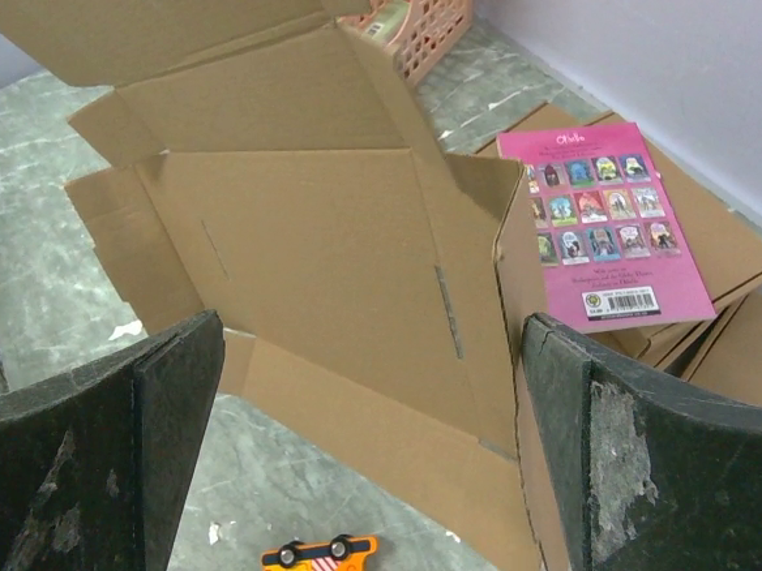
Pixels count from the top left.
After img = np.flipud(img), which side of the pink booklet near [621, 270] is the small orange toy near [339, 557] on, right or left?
left
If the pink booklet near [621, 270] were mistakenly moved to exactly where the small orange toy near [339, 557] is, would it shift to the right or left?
left
